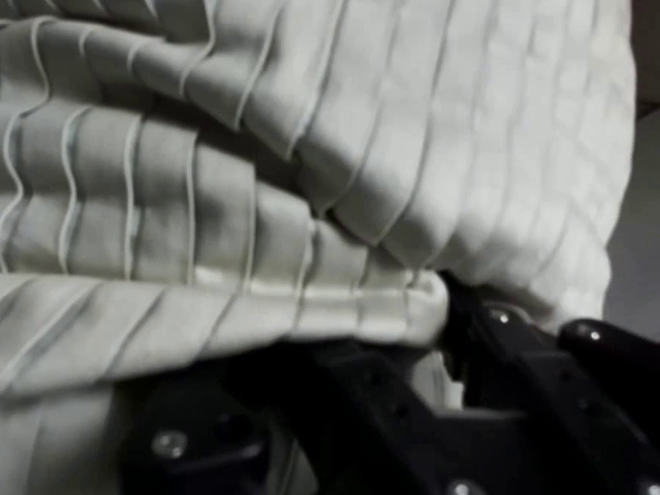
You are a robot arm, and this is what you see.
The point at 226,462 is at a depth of 8.6 centimetres.
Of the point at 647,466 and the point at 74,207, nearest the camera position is the point at 647,466.
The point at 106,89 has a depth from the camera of 11.5 centimetres.
